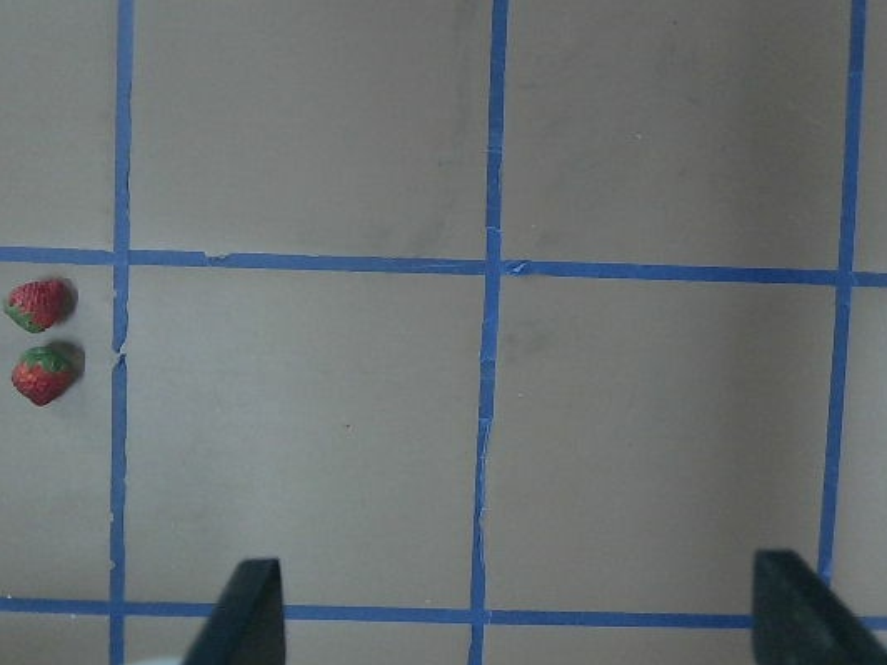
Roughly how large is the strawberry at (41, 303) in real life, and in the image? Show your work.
Physical span ≈ 4.1 cm
Edge pixels: (12, 318), (71, 288)
Span in pixels = √((71 - 12)² + (318 - 288)²) = 66 px
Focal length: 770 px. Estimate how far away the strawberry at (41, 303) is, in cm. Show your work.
Distance from the camera = focal length × physical span / span in pixels = 770 × 4.1 / 66 = 47.8 cm
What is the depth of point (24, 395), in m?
0.488
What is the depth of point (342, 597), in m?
0.522
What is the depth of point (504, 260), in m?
0.511
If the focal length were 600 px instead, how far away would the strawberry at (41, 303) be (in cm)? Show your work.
Distance from the camera = focal length × physical span / span in pixels = 600 × 4.1 / 66 = 37.3 cm
